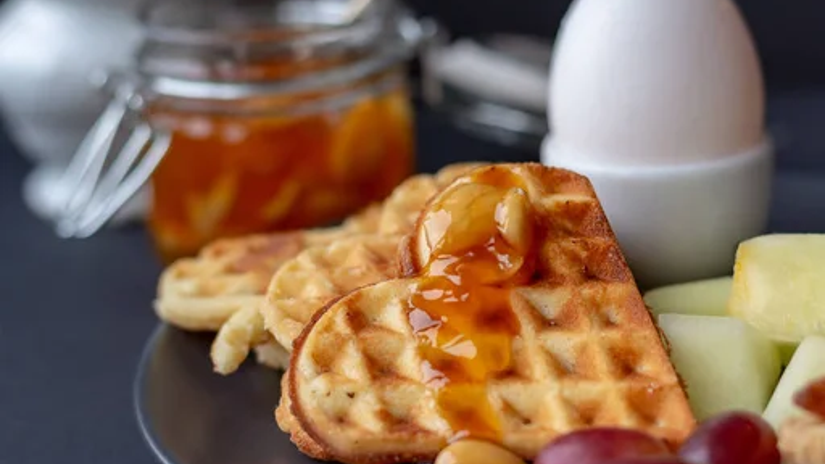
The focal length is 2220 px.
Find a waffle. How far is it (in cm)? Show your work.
Location: (550, 348)
Opposite edges: (279, 410), (646, 310)
Span in pixels = sqrt((646 - 279)^2 + (410 - 310)^2) = 380 px
Physical span: about 7.1 cm
Depth = focal length * physical span / span in pixels = 2220 * 7.1 / 380 = 41.5 cm
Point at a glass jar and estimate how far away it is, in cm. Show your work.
Location: (268, 105)
Opposite edges: (74, 211), (422, 24)
Span in pixels = sqrt((422 - 74)^2 + (211 - 24)^2) = 395 px
Physical span: about 9.5 cm
Depth = focal length * physical span / span in pixels = 2220 * 9.5 / 395 = 53.4 cm
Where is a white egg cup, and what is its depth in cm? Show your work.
Location: (680, 210)
Opposite edges: (542, 160), (767, 215)
Span in pixels = sqrt((767 - 542)^2 + (215 - 160)^2) = 232 px
Physical span: about 4.9 cm
Depth = focal length * physical span / span in pixels = 2220 * 4.9 / 232 = 46.9 cm
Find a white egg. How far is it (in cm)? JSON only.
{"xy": [655, 66], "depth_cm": 45.8}
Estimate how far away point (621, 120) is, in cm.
46.0
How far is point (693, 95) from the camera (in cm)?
45.8
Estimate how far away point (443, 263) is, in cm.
41.5
